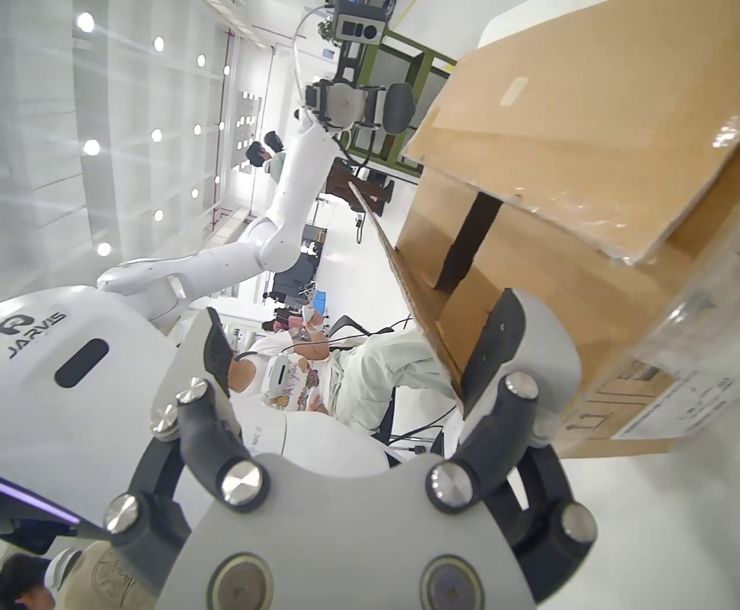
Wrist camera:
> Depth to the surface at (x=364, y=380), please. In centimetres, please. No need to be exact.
About 92 cm.
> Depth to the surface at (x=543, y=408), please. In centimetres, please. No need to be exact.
About 7 cm.
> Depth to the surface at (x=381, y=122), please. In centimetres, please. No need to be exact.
About 37 cm.
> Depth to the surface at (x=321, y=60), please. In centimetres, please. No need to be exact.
About 548 cm.
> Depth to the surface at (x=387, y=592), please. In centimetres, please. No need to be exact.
About 4 cm.
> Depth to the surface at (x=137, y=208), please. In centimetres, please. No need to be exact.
About 462 cm.
